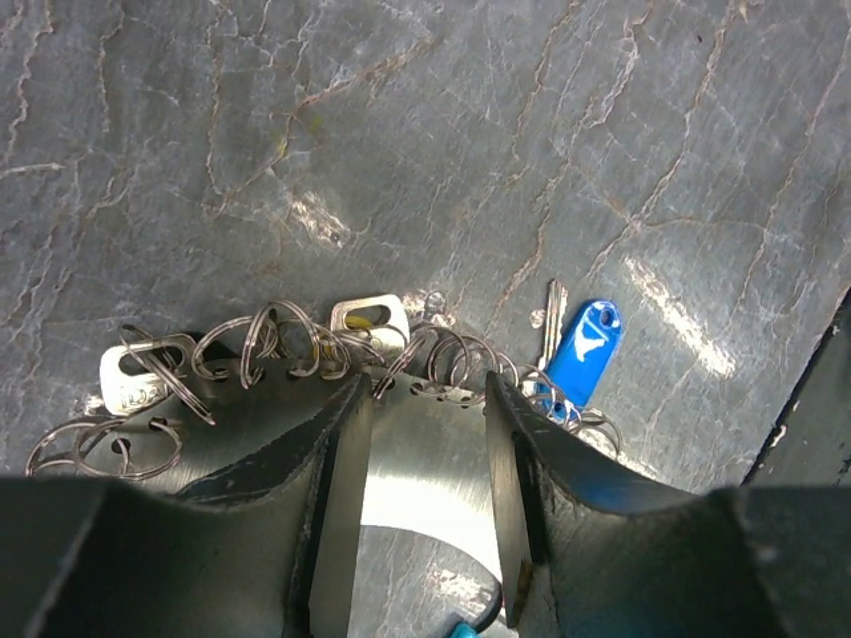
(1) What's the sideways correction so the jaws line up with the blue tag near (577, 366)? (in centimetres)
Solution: right: 5.5
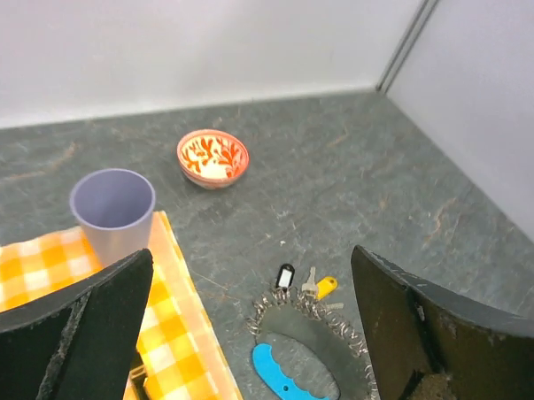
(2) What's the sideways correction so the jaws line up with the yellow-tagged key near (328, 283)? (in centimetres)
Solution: right: 11.0
